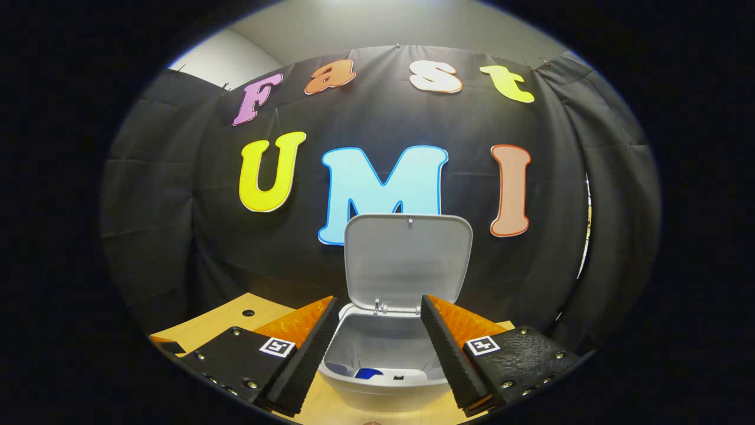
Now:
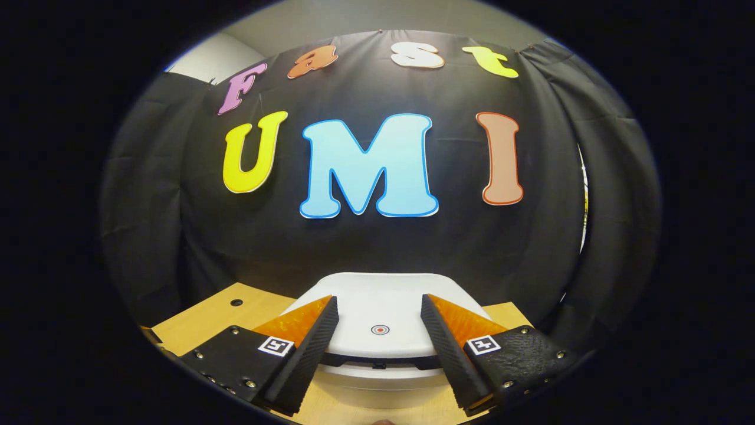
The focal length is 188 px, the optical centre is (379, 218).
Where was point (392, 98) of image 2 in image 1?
[410, 127]
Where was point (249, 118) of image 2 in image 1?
[265, 134]
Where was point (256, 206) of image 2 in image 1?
[273, 225]
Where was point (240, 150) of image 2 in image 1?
[258, 168]
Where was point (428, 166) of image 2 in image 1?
[442, 200]
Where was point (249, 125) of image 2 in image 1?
[266, 142]
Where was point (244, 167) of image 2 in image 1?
[261, 186]
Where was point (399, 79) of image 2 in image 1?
[417, 105]
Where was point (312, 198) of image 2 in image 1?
[331, 226]
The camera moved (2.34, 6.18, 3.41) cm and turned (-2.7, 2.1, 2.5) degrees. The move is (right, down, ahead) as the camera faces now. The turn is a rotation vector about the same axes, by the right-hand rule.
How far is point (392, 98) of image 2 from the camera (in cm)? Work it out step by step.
Match in image 1: (410, 127)
Lens distortion: too large to triangulate
Estimated depth ≈ 42.7 cm
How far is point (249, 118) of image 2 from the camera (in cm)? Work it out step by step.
Match in image 1: (265, 134)
Lens distortion: too large to triangulate
Estimated depth ≈ 48.6 cm
